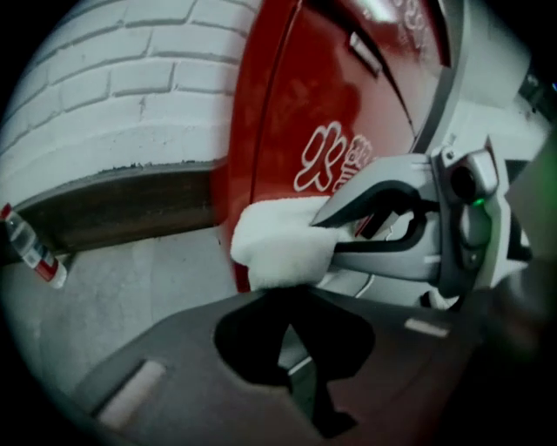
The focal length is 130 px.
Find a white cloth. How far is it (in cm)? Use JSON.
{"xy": [283, 251], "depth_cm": 8.7}
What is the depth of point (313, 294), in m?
0.08
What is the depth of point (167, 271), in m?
0.20
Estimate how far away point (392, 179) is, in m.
0.07
